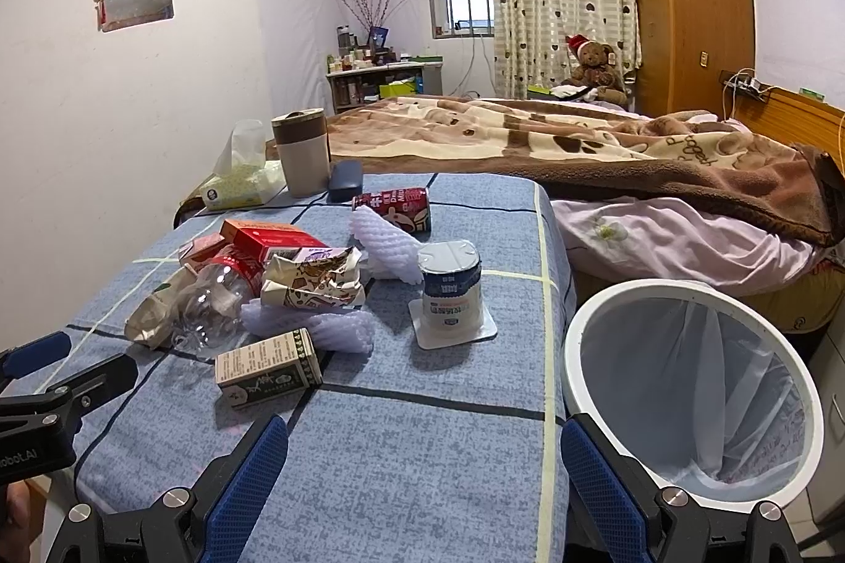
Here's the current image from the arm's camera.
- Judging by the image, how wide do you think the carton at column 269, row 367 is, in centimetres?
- That'd be about 4.1cm.
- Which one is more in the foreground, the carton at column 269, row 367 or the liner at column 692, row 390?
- That's the carton.
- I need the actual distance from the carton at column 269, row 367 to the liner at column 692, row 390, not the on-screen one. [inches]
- Around 15.9in.
